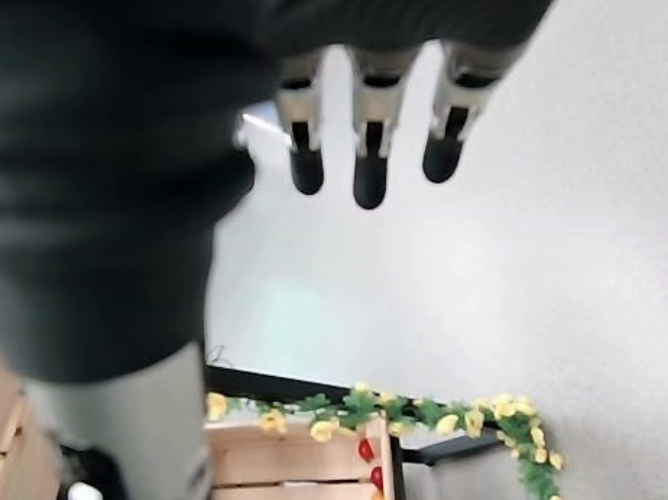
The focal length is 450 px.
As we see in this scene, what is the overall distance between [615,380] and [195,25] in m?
0.77

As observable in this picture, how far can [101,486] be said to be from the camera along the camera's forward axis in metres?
0.09

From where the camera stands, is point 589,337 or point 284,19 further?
point 589,337

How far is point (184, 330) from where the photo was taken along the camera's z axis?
0.08 metres

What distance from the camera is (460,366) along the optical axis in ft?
3.04

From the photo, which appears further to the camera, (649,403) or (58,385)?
(649,403)

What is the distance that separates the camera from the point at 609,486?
62.3cm

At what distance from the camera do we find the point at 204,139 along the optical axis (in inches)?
2.59

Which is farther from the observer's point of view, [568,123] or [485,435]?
[568,123]

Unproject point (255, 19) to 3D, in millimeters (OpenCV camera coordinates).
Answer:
(-11, -30, 64)

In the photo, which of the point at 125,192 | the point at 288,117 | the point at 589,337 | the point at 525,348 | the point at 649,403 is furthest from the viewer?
the point at 525,348

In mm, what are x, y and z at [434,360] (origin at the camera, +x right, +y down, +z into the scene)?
(222, 246, 992)

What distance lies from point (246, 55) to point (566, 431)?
0.80 m

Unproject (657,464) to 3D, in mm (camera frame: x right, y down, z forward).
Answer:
(418, 280, 587)

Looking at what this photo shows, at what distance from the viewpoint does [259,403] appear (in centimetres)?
60.3

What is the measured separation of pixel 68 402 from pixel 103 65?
0.06 metres

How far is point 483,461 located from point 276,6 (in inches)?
35.17

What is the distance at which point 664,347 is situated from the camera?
2.065 feet

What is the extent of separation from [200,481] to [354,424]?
1.771 ft

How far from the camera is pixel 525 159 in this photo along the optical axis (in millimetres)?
957

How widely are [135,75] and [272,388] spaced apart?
1.963 ft

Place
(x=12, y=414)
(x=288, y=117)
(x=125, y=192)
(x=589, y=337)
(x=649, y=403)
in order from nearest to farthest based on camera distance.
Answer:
(x=125, y=192), (x=288, y=117), (x=12, y=414), (x=649, y=403), (x=589, y=337)

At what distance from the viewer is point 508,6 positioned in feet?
0.27
